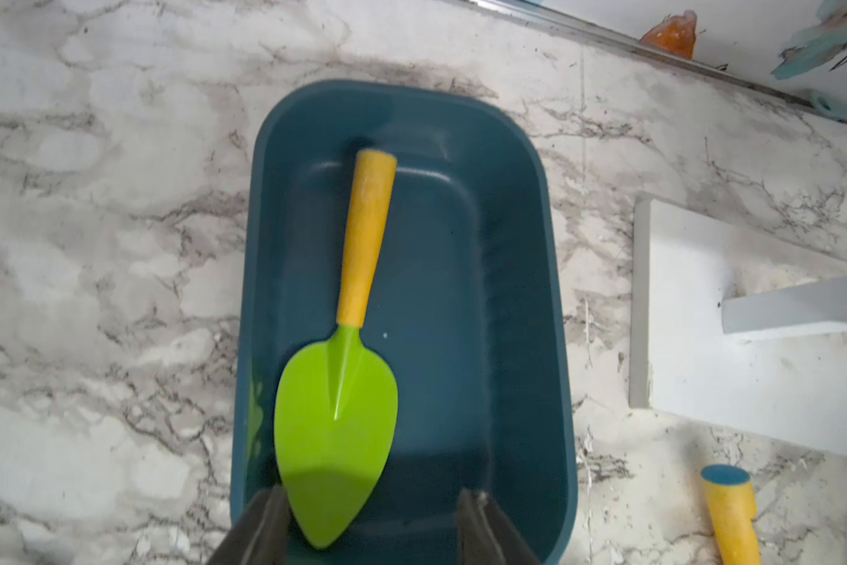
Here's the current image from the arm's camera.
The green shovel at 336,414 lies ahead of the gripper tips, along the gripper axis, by 118 millimetres.
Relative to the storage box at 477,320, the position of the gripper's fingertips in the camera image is lower.
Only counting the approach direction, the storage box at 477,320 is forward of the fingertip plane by 172 millimetres.
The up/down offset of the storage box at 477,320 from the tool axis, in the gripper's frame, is 59 millimetres down.
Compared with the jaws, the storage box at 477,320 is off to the right.
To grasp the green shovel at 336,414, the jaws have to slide left.
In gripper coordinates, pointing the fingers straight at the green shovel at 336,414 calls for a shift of 20 millimetres to the left and 85 millimetres down.
